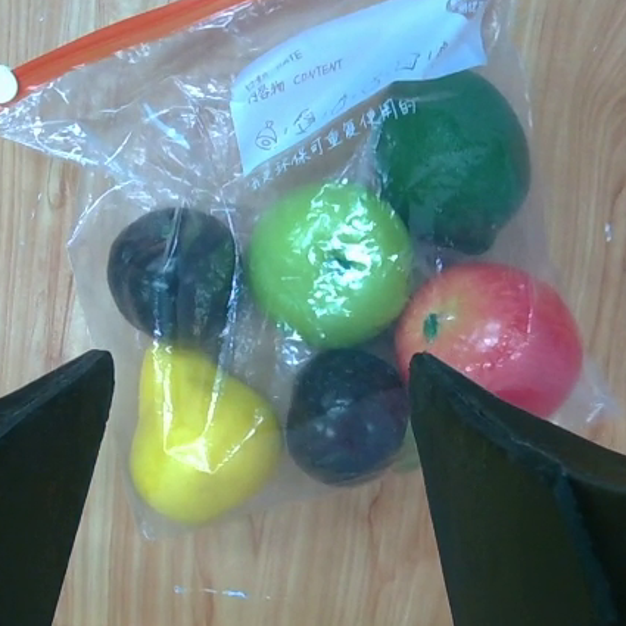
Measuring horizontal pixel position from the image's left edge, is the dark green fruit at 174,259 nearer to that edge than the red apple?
Yes
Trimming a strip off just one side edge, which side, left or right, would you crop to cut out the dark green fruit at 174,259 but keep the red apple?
Left
